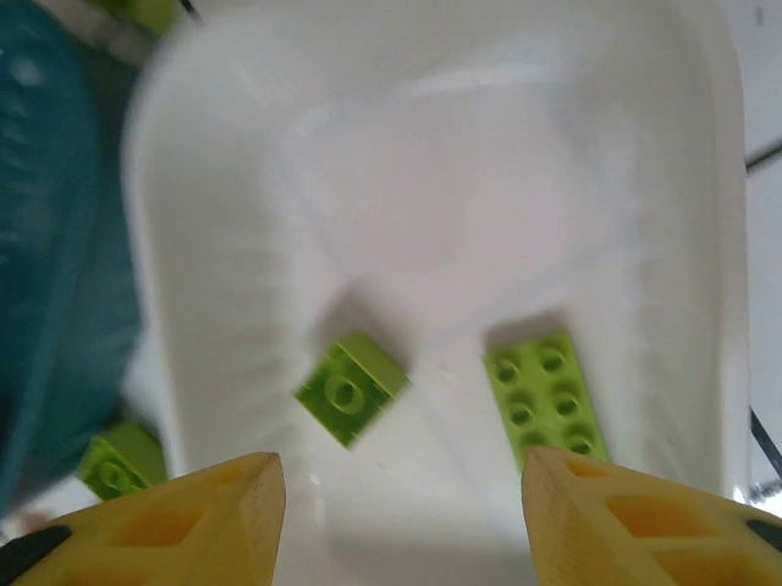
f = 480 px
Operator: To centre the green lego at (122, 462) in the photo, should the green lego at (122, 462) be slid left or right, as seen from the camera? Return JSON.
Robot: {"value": "right"}
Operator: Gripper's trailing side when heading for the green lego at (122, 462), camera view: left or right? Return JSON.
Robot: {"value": "right"}
